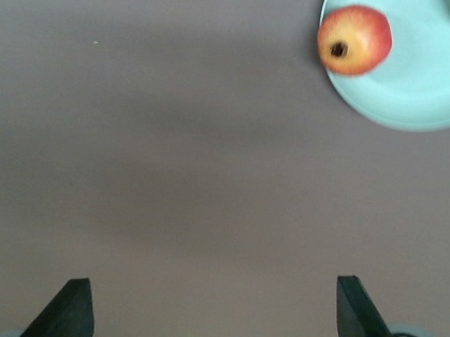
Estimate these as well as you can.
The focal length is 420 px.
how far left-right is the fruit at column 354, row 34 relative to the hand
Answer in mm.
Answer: right by 128
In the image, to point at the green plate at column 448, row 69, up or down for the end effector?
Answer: up
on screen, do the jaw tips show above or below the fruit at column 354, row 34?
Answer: below
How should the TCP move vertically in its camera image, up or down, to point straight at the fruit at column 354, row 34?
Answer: up
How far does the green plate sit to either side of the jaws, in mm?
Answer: right by 249
